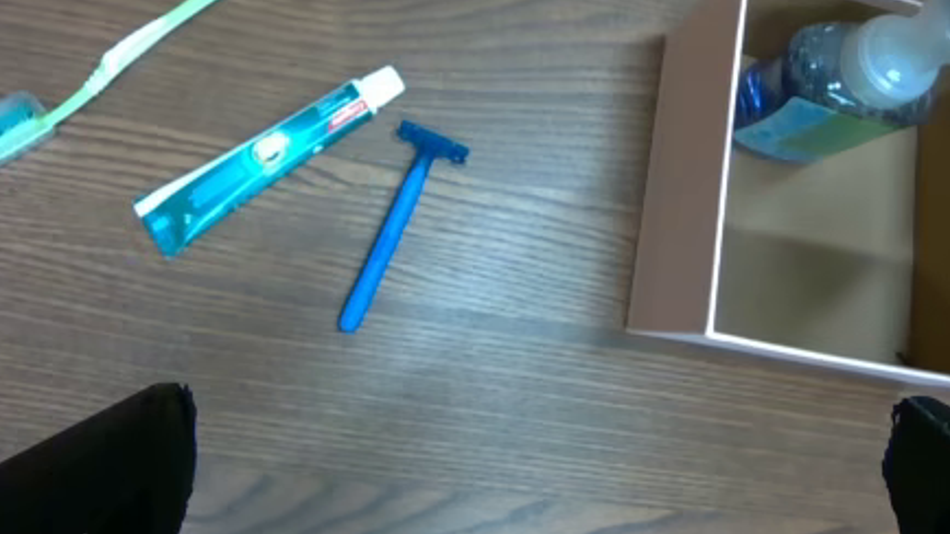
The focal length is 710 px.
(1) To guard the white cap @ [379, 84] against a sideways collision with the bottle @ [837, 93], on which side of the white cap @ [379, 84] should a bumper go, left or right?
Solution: Right
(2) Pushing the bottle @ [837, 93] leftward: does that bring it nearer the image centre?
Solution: Yes
